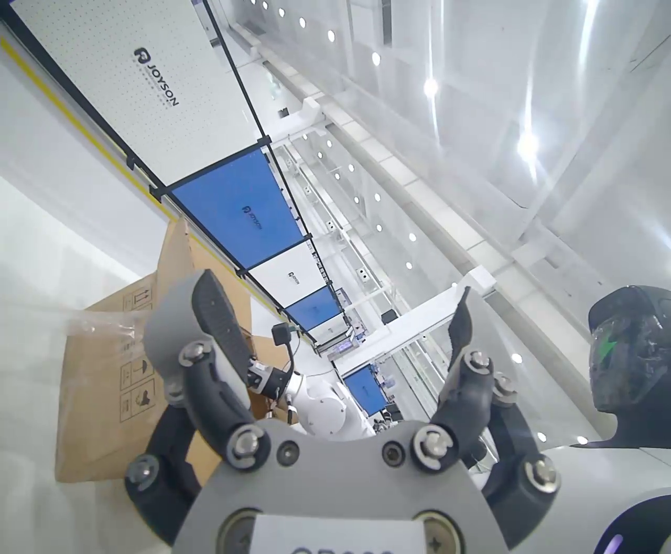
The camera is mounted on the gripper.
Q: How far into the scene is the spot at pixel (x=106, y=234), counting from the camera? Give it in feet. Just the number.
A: 4.7
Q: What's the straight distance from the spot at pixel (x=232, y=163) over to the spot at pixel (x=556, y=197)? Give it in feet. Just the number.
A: 20.4
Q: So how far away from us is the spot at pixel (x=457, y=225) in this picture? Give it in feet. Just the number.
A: 23.7
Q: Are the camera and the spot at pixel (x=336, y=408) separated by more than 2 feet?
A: no
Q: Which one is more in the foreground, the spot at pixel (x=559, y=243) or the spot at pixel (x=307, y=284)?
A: spot at pixel (x=307, y=284)
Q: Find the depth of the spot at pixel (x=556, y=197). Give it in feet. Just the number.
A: 16.7
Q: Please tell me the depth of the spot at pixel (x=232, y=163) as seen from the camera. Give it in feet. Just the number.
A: 7.9
